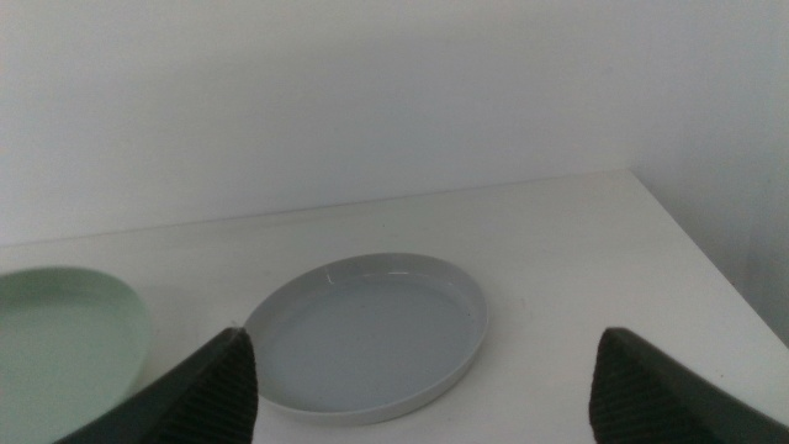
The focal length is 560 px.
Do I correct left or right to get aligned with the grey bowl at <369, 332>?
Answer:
Pretty sure it's left.
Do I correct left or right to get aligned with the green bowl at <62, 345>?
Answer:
Pretty sure it's left.
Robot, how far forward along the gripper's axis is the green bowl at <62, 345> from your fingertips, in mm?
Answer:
288 mm along the approach axis.
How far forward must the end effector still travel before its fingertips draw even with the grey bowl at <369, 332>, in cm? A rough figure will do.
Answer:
Approximately 27 cm.
